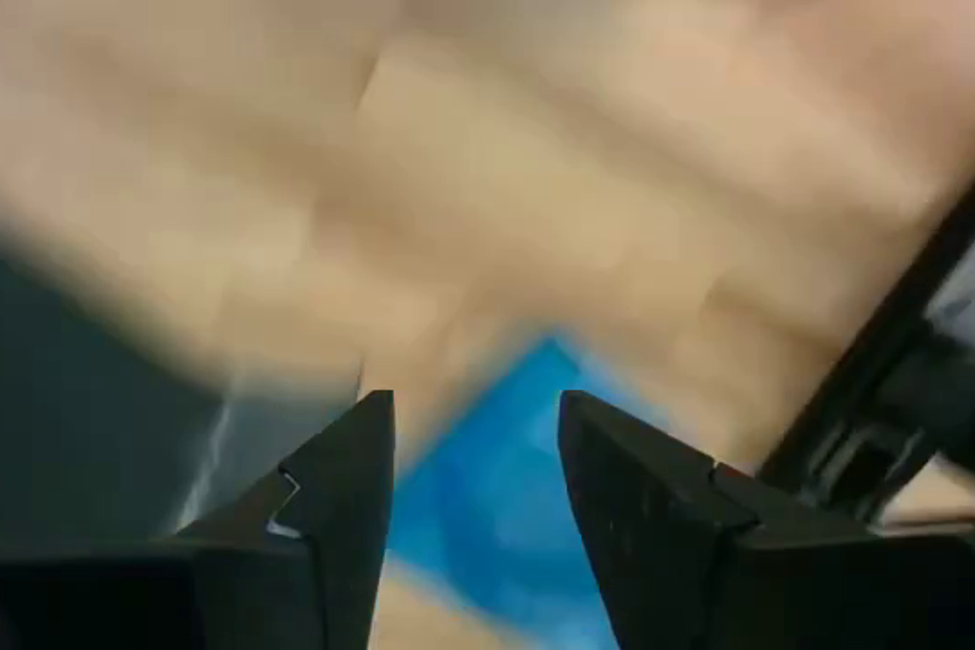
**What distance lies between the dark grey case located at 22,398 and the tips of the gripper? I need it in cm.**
23.0 cm.

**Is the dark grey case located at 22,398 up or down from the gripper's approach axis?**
Down.

